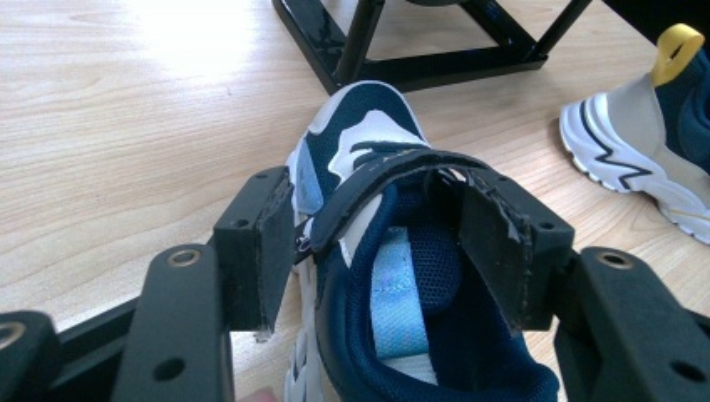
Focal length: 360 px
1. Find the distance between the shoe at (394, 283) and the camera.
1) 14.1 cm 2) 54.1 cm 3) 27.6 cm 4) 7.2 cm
1
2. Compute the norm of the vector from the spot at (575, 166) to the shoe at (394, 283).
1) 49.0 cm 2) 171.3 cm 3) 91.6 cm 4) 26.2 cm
4
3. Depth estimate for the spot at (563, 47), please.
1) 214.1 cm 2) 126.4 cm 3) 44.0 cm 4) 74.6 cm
3
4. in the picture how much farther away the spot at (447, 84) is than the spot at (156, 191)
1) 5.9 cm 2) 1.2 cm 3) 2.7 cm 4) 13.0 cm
4
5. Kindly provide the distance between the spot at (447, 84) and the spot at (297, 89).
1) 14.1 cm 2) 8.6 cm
1
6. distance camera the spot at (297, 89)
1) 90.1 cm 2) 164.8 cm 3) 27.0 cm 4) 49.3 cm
3
